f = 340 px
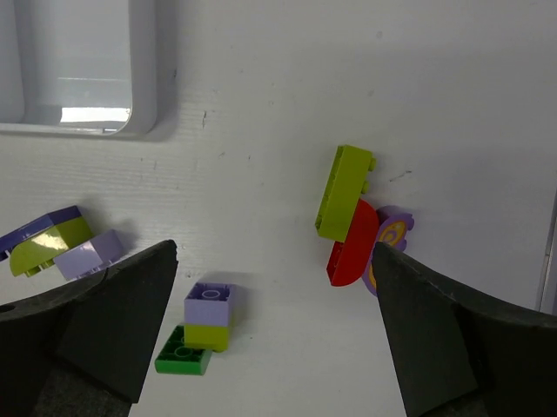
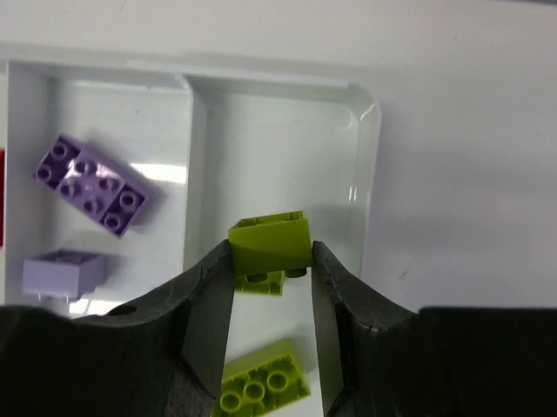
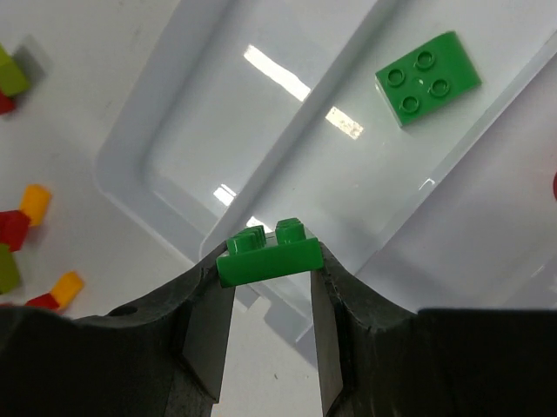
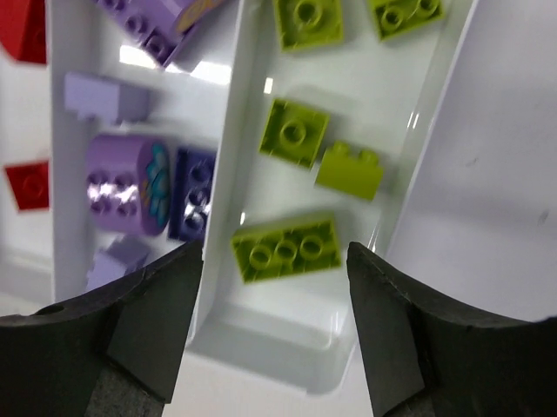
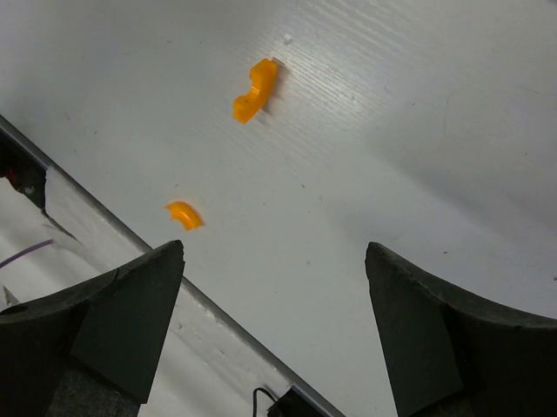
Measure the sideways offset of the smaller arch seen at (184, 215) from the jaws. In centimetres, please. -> Left: 9.4 cm
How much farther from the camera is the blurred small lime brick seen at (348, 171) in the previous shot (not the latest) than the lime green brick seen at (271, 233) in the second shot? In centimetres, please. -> 4.6 cm
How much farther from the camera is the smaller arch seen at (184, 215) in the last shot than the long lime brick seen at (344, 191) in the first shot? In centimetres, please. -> 10.6 cm
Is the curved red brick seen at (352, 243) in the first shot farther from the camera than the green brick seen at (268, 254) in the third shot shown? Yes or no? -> Yes
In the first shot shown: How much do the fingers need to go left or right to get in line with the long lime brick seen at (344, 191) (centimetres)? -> Right: 4.4 cm
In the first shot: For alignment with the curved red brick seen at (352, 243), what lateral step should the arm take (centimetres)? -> Right: 5.1 cm
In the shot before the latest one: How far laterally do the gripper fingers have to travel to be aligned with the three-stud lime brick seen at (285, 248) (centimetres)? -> Right: 0.5 cm
